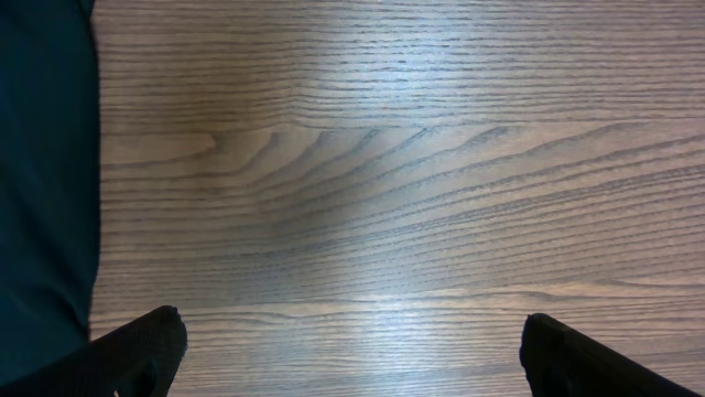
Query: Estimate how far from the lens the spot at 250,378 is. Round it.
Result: about 28 cm
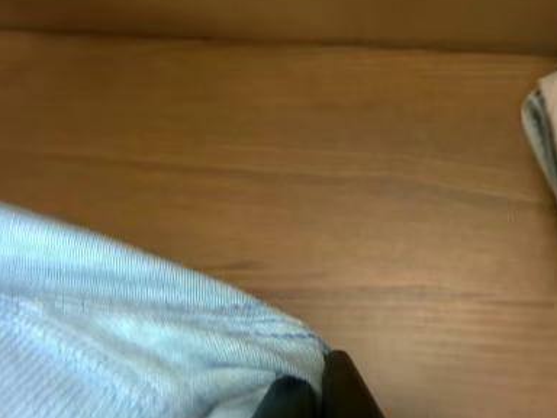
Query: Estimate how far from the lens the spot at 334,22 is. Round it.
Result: about 49 cm
